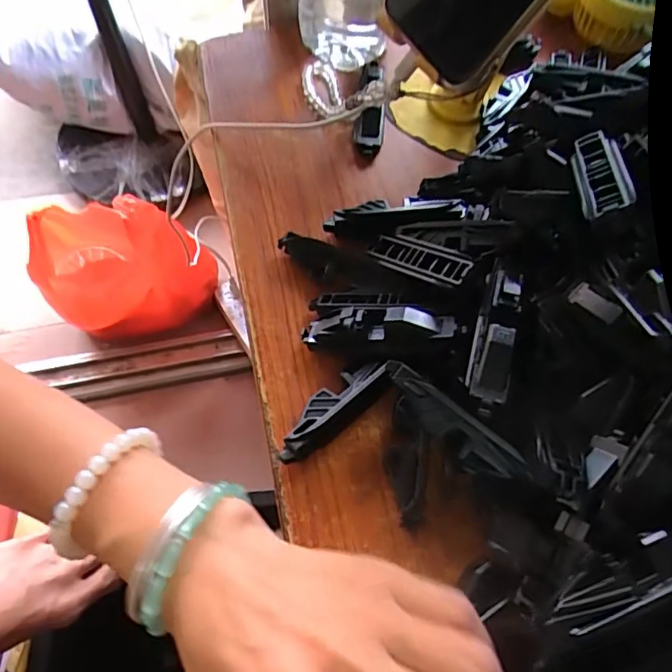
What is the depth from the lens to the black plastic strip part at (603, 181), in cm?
24.8
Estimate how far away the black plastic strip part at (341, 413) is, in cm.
26.6
